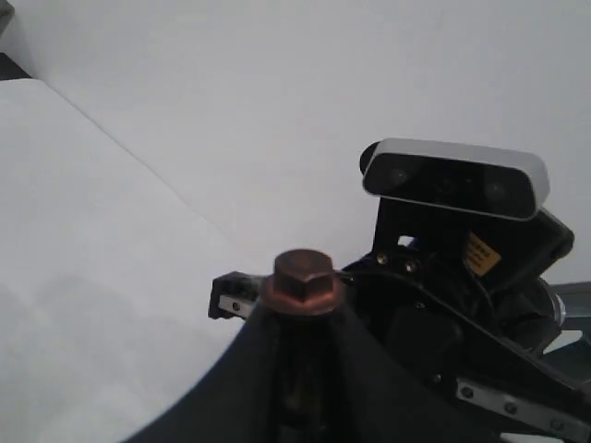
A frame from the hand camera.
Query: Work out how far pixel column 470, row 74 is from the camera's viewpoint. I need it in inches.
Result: 22.6
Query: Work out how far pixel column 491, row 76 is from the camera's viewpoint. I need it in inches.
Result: 22.5
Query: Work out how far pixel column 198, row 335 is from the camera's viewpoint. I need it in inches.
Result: 20.2
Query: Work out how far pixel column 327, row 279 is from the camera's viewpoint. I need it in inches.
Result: 4.2
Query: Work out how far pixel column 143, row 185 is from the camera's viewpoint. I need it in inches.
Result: 26.0
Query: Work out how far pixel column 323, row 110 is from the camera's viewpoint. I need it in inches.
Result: 24.4
